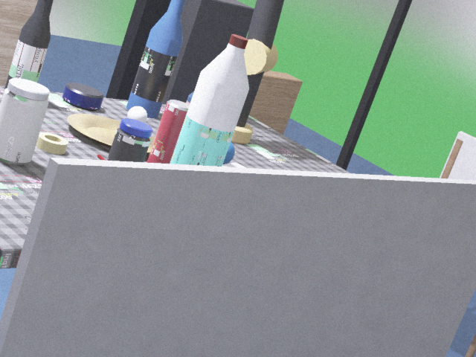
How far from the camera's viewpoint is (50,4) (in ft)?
6.71

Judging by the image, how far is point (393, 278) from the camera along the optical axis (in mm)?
1973

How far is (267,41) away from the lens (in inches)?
90.96

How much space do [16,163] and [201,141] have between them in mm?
311

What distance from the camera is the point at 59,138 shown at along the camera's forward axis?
1860 millimetres

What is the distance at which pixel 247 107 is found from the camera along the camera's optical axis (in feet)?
7.72

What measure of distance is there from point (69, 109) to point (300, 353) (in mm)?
717

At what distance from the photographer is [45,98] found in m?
1.69

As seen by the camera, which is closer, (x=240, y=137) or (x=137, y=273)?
(x=137, y=273)

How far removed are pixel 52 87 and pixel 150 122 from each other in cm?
387.2

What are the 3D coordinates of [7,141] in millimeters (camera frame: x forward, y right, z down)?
(1683, -379, -61)

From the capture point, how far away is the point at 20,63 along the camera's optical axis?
206.0 cm

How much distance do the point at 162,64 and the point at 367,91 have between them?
313.5cm

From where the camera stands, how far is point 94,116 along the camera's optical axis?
82.71 inches

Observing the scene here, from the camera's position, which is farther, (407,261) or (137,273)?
(407,261)

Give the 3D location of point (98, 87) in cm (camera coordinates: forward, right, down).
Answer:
(640.7, -87.5, -57.2)

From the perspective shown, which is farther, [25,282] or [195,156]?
[195,156]
